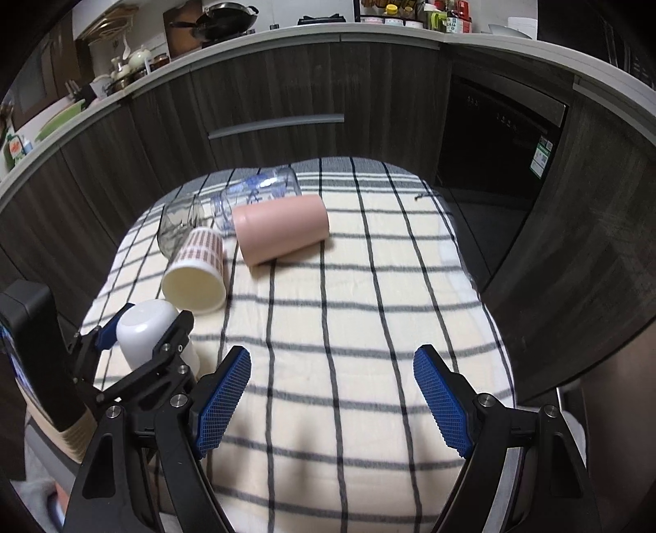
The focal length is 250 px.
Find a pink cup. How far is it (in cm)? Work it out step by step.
Pixel: (274, 228)
Opposite edges: (273, 200), (290, 252)
Size in pixels = sqrt((290 - 273)**2 + (252 - 200)**2) = 55 px
True size ~ 6.3 cm
Depth = focal length * true size / size in pixels = 250 * 6.3 / 55 = 28.6 cm
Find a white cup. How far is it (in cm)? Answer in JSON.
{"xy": [144, 322], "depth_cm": 15.0}
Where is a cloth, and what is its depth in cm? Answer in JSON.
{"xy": [333, 441], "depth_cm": 18.0}
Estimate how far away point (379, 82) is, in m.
0.705
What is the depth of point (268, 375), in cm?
21.9
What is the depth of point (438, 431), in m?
0.177
